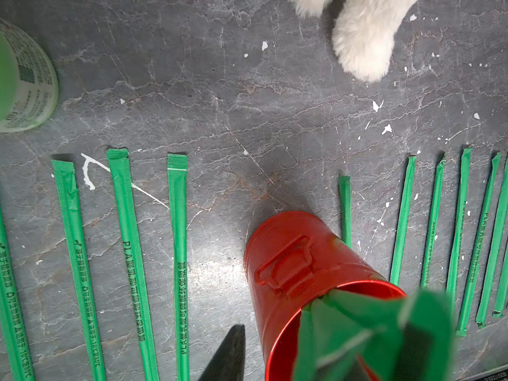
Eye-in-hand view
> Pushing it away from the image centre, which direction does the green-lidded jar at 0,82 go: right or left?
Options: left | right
left
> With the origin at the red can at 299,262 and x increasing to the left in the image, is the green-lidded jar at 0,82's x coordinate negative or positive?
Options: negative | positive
positive
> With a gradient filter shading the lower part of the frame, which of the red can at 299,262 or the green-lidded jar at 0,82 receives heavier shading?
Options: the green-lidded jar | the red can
the red can
